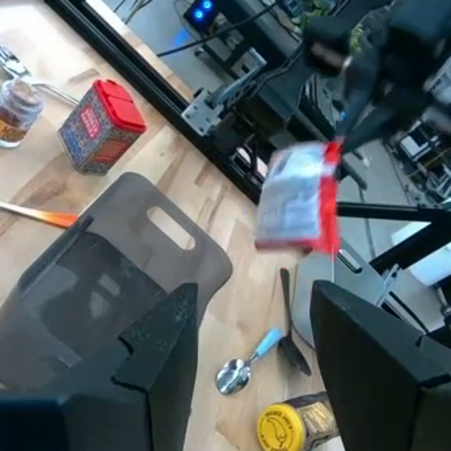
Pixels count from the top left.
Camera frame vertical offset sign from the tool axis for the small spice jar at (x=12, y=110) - Up
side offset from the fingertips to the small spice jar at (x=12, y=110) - 199 mm to the left
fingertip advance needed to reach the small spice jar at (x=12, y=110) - 299 mm
